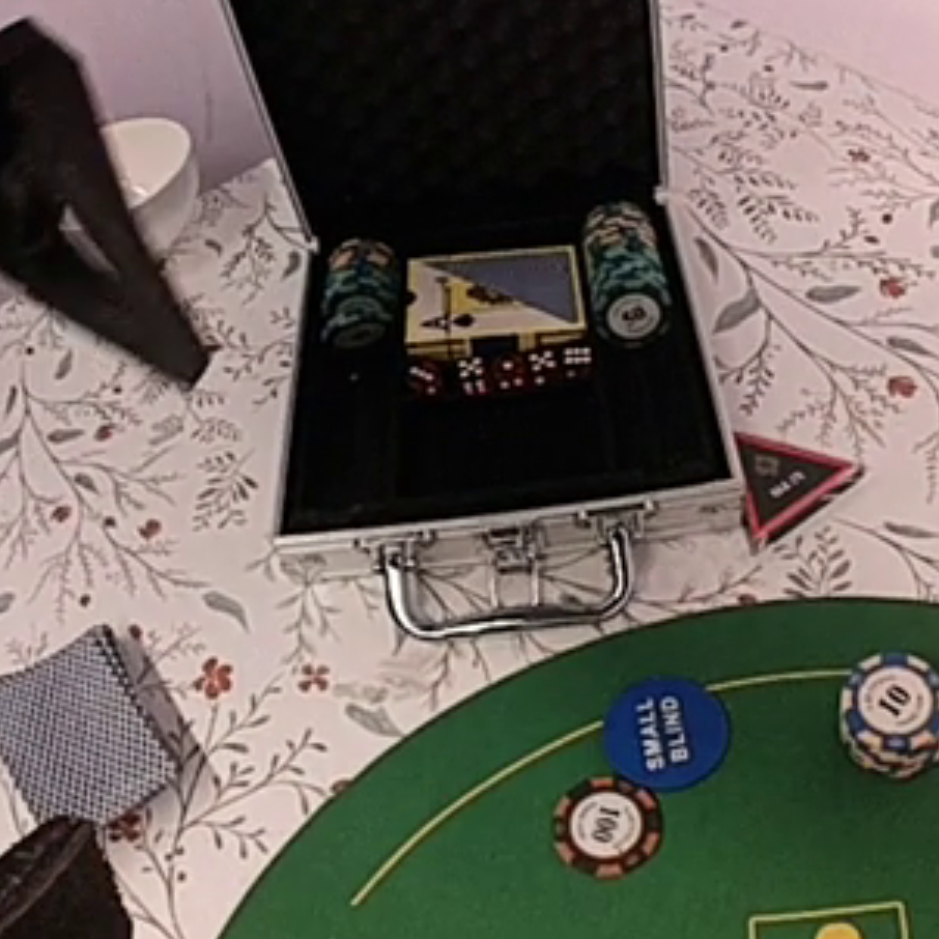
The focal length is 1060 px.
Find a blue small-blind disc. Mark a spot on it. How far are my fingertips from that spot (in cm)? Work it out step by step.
Where the fingertips would meet: at (560, 881), depth ≈ 9.3 cm
Blue small-blind disc: at (670, 726), depth ≈ 38.7 cm
Ahead = object depth - fingertip depth = 38.7 - 9.3 = 29.4 cm
Right of the fingertips ≈ 4.6 cm
Down from the fingertips ≈ 9.6 cm
Straight-line distance = √(ahead² + right² + down²) = √(29.4² + 4.6² + 9.6²) = 31.3 cm
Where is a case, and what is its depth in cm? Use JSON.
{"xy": [439, 20], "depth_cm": 49.7}
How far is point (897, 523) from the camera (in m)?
0.449
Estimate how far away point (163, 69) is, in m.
0.706
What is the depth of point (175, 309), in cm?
23.8
